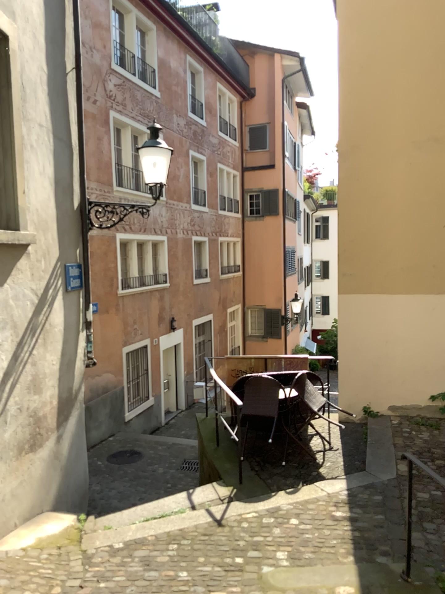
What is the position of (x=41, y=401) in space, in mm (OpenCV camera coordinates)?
(-1837, 1072, 4926)

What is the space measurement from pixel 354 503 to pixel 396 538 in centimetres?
73

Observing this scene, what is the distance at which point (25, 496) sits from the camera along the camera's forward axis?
4.47 metres

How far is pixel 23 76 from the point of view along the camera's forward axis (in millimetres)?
4285

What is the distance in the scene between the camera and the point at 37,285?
184 inches

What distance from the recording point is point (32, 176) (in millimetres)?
4508

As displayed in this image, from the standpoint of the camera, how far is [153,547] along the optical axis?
12.3 ft

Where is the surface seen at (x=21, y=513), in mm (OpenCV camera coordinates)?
(-1814, 1946, 4363)

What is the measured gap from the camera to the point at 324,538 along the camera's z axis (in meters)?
3.80

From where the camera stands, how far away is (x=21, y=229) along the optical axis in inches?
169

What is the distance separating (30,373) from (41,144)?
2218 millimetres

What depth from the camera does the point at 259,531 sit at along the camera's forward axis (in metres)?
4.06

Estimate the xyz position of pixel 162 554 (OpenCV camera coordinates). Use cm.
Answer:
(-45, 189, 355)

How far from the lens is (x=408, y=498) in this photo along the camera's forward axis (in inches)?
125
